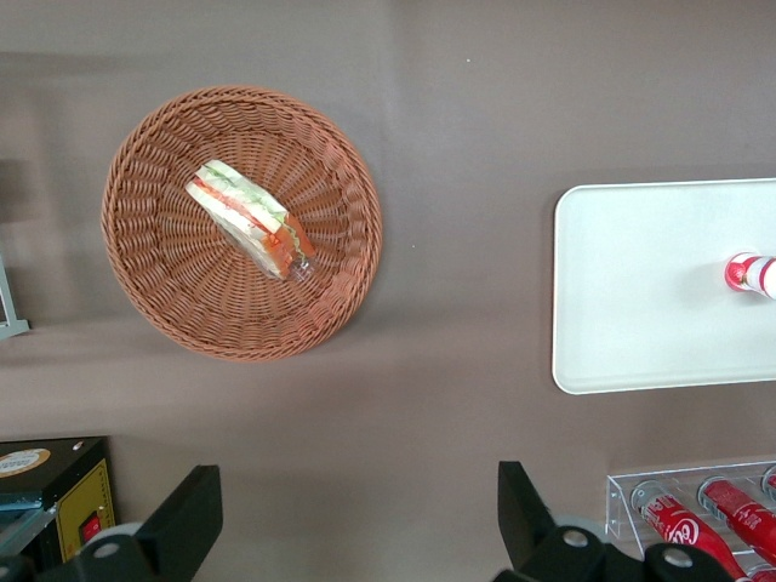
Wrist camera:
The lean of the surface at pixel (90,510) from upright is 3°.
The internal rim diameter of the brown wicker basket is 273 millimeters.
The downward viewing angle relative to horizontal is 81°.
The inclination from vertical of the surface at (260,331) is 35°.
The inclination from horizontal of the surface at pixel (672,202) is 0°.
